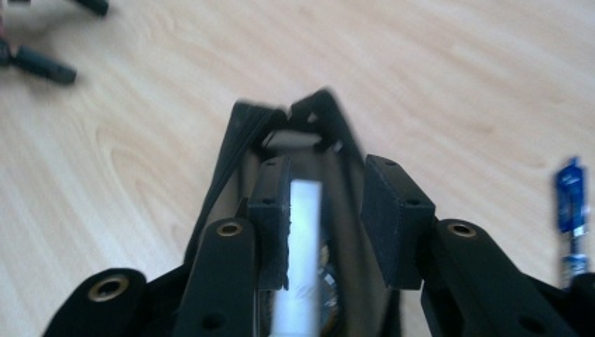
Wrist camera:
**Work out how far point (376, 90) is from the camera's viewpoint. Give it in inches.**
10.3in

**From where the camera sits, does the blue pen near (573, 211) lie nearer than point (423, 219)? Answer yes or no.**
No

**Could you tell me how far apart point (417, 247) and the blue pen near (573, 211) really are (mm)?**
196mm

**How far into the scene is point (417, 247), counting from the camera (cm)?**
7.5cm

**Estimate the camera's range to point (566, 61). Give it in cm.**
26.6cm

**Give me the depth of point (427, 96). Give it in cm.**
25.6cm

